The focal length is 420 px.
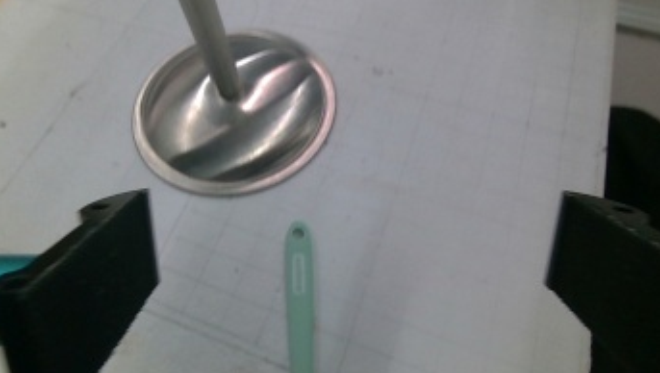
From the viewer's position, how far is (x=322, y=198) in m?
0.268

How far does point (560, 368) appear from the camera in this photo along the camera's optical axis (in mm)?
224

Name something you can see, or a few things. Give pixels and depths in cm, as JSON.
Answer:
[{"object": "green spatula", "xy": [301, 322], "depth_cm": 23.2}]

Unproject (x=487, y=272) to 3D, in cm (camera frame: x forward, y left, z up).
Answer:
(24.7, -9.1, -5.0)

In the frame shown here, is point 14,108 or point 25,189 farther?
point 14,108

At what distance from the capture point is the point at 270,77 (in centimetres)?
30.5

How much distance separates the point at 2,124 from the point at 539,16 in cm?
42.2

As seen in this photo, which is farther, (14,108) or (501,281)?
(14,108)

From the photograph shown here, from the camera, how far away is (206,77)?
30.3 cm

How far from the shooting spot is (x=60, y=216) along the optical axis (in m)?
0.261

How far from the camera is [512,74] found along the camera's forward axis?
0.313 meters

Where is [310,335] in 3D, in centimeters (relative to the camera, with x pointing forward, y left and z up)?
(23.0, 1.1, -8.2)

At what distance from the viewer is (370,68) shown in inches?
12.45

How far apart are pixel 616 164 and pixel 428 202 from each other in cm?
22.4

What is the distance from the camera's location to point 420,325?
0.764 ft

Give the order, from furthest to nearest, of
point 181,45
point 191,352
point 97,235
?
point 181,45, point 191,352, point 97,235

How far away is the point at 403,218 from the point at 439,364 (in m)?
0.085

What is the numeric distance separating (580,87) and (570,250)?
10.54 inches
